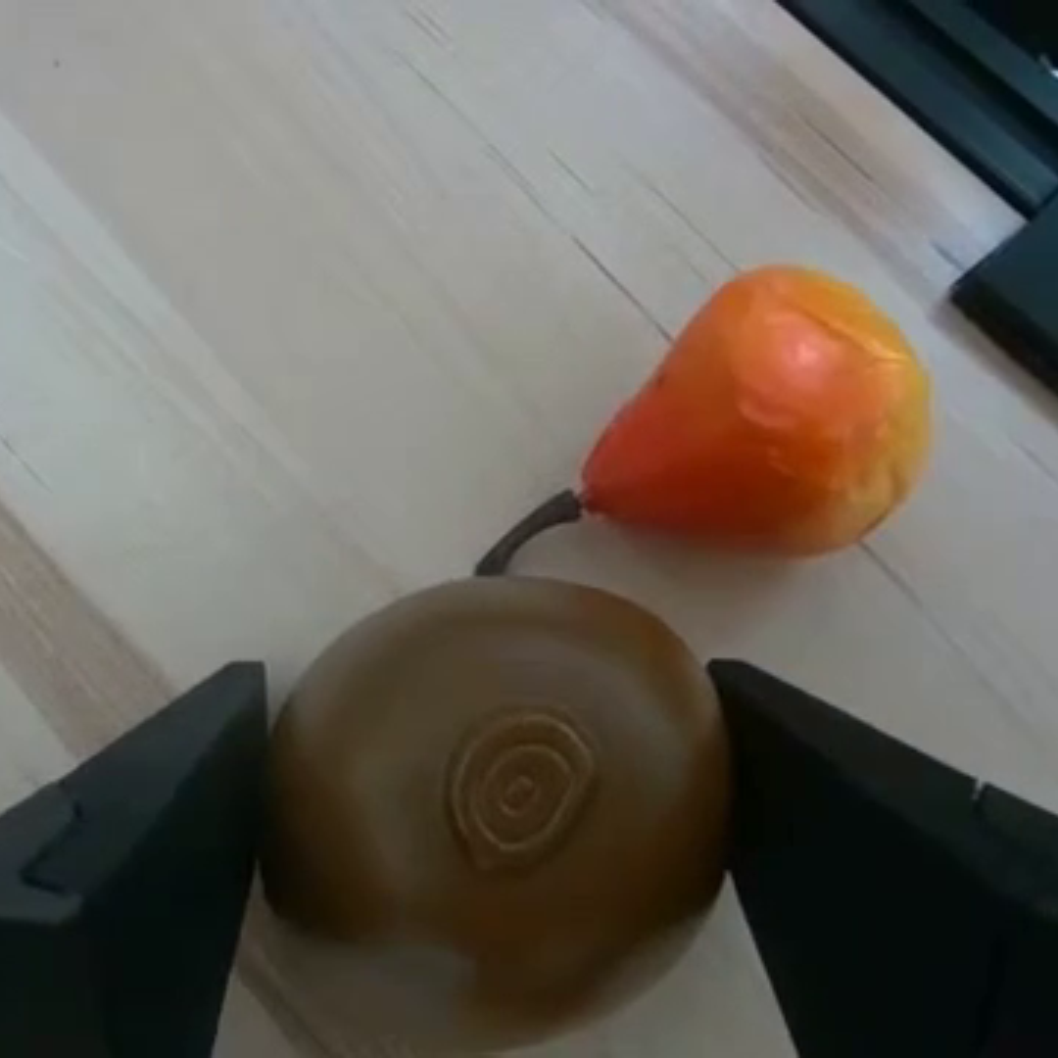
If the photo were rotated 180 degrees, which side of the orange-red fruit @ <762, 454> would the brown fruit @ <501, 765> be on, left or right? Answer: Right
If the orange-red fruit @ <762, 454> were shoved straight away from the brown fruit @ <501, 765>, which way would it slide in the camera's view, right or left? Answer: Right
